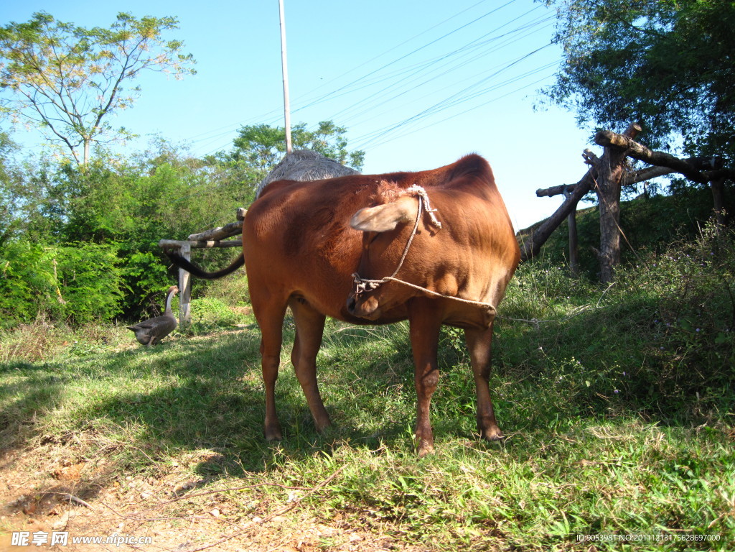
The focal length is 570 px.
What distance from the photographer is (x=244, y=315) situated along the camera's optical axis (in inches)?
595

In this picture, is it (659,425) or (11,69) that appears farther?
(11,69)

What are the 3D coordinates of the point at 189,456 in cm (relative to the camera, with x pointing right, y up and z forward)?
(-137, -139, 438)

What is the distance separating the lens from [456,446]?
141 inches

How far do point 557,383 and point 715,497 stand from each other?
1.74 metres

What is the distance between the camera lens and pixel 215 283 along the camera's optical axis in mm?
19562

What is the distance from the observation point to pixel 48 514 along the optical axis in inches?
154

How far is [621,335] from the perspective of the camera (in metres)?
4.69

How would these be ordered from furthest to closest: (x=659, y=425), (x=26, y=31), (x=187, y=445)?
(x=26, y=31), (x=187, y=445), (x=659, y=425)

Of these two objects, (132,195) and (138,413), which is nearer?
(138,413)

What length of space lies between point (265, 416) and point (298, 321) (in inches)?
32.7

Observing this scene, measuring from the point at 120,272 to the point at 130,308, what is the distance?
132 cm

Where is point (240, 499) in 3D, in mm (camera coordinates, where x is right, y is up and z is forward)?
(-800, -1400, 3568)

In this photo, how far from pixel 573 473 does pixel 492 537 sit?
612 millimetres

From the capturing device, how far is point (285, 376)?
19.5 feet

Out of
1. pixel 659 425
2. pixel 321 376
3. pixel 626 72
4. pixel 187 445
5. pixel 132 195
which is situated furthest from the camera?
pixel 132 195

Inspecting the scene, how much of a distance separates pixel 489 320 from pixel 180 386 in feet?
12.1

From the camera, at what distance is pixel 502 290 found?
3.91m

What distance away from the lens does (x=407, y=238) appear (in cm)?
342

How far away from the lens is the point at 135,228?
16.8 meters

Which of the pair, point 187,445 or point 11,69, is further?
point 11,69

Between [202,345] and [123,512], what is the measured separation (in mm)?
5457

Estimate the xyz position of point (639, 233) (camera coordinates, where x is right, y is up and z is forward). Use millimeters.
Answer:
(4150, 641, 8680)
